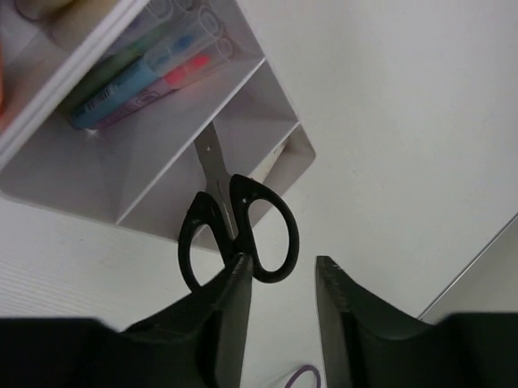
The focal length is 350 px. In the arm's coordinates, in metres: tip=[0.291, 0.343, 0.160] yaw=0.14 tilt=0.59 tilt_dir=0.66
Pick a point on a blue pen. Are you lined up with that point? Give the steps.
Blue pen: at (199, 30)
Spot straight below the gripper: (243, 216)
Gap right in the picture ≈ -0.007 m
Gap up in the picture ≈ 0.084 m
Picture right, in the arm's axes = (cos(yaw), sin(yaw)) = (cos(0.14), sin(0.14)) = (0.990, 0.140)
Picture up, in the arm's axes = (-sin(yaw), cos(yaw)) = (-0.140, 0.990)
Move = gap right × picture right + gap up × picture up = -0.007 × (0.990, 0.140) + 0.084 × (-0.140, 0.990) = (-0.019, 0.082) m
Goal = tip + move = (0.291, 0.343) + (-0.019, 0.082) = (0.272, 0.425) m
Distance to move = √((-0.019)² + 0.082²) = 0.084 m
Lined up (within 0.02 m)? 0.084 ≥ 0.02, so no
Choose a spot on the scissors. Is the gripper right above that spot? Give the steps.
Scissors: at (221, 207)
Spot straight below the gripper: (243, 216)
Gap right in the picture ≈ -0.007 m
Gap up in the picture ≈ 0.000 m
Picture right, in the arm's axes = (cos(yaw), sin(yaw)) = (cos(0.14), sin(0.14)) = (0.990, 0.140)
Picture up, in the arm's axes = (-sin(yaw), cos(yaw)) = (-0.140, 0.990)
Move = gap right × picture right + gap up × picture up = -0.007 × (0.990, 0.140) + 0.000 × (-0.140, 0.990) = (-0.007, -0.001) m
Goal = tip + move = (0.291, 0.343) + (-0.007, -0.001) = (0.284, 0.342) m
Distance to move = √((-0.007)² + (-0.001)²) = 0.007 m
Lined up (within 0.02 m)? 0.007 < 0.02, so yes
